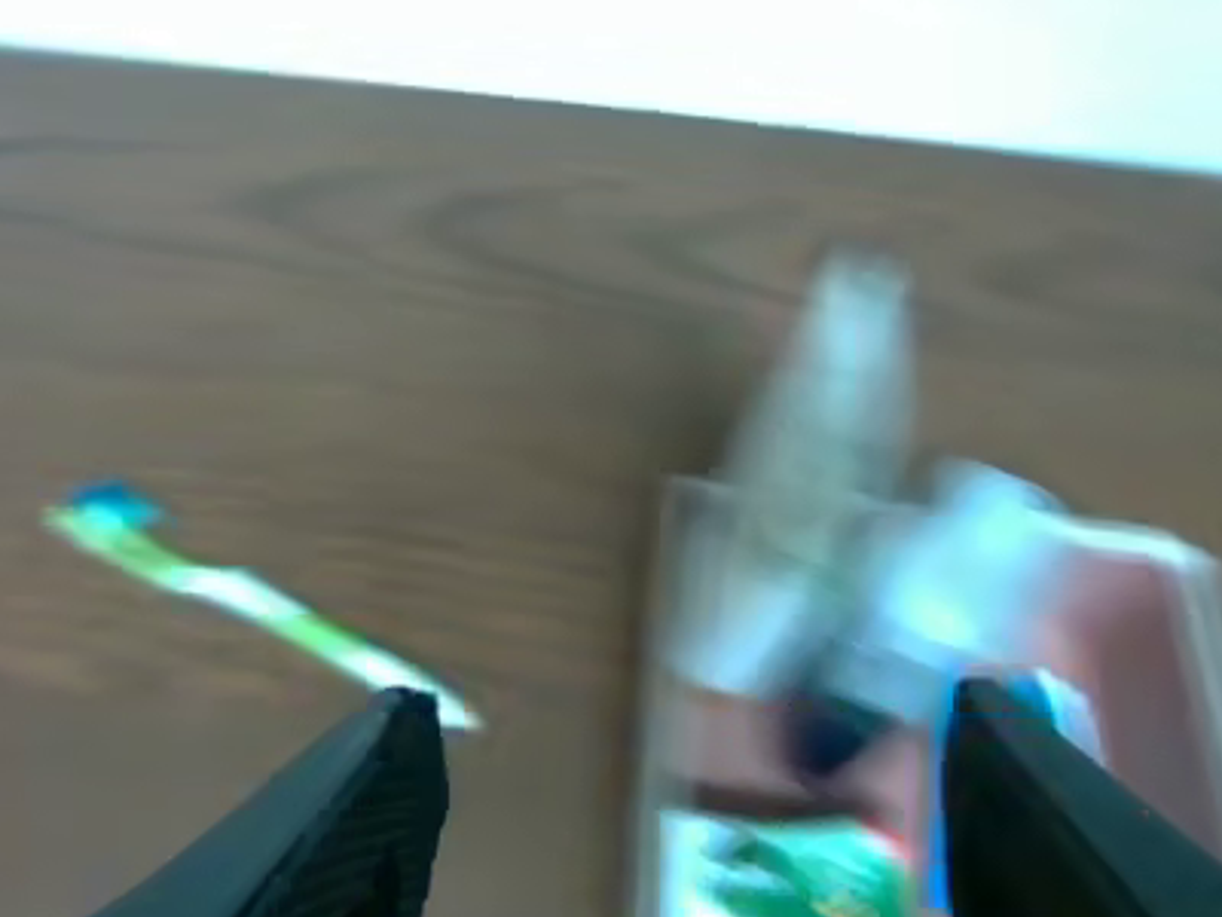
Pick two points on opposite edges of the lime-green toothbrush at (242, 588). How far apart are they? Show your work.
Real span ≈ 18.2 cm
Edge pixels: (70, 502), (456, 695)
Apparent span = √((456 − 70)² + (695 − 502)²) = 432 px
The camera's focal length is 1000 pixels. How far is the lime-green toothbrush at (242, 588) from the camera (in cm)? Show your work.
Depth = focal length × real span ÷ apparent span = 1000 × 18.2 ÷ 432 = 42.1 cm
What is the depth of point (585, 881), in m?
0.358
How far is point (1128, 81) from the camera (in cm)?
55.6
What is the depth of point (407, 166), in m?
0.537
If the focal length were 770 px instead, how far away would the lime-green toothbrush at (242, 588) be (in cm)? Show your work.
Depth = focal length × real span ÷ apparent span = 770 × 18.2 ÷ 432 = 32.4 cm
